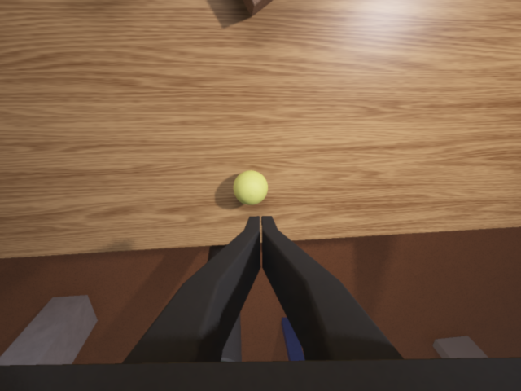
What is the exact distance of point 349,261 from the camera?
1.381 metres

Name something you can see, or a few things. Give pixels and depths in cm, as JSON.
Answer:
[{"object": "ball", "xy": [250, 187], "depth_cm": 25.2}]

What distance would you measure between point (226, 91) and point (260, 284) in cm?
129.9

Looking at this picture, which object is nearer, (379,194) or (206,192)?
(206,192)

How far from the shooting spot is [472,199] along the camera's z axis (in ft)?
1.102

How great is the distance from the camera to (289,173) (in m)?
0.291

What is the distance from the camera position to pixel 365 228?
0.337m

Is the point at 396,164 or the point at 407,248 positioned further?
the point at 407,248

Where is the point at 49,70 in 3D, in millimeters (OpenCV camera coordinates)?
(-201, -118, 225)

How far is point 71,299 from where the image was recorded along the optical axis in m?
1.254

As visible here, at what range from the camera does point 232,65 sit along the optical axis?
238 mm

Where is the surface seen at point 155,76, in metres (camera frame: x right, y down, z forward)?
(-0.105, -0.118, 0.236)

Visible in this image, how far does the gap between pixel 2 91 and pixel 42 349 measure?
1.289 metres

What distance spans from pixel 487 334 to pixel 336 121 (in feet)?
8.373

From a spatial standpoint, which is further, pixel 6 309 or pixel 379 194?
pixel 6 309

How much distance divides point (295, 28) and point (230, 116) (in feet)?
0.343

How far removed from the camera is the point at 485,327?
5.847 feet

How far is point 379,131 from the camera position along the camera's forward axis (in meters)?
0.281
